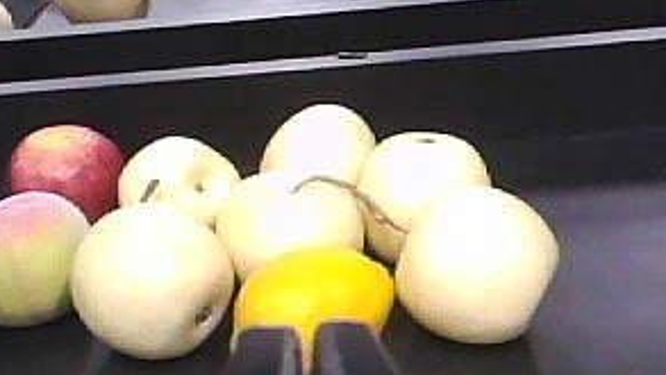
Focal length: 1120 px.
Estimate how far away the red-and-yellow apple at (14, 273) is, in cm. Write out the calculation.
Physical span ≈ 7.9 cm
Edge pixels: (2, 326), (35, 191)
Span in pixels = √((35 − 2)² + (326 − 191)²) = 139 px
Distance from the camera = focal length × physical span / span in pixels = 1120 × 7.9 / 139 = 63.7 cm
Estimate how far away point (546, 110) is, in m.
0.805
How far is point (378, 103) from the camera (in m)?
0.805
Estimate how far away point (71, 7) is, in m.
1.063
